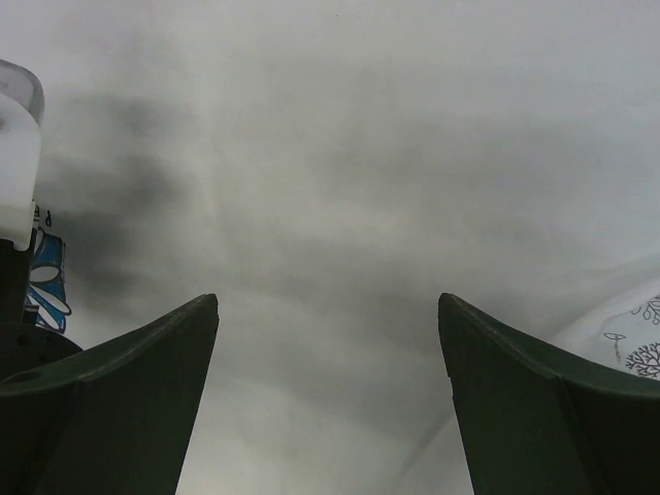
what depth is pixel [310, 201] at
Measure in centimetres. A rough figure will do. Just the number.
18
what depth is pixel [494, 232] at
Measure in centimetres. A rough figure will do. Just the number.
16
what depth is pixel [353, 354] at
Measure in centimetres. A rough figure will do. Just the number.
19
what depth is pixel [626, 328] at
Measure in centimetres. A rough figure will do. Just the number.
15
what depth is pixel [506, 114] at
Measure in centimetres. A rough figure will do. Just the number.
14
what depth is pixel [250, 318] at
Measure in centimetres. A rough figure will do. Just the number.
21
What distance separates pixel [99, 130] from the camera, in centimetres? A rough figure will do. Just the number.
22
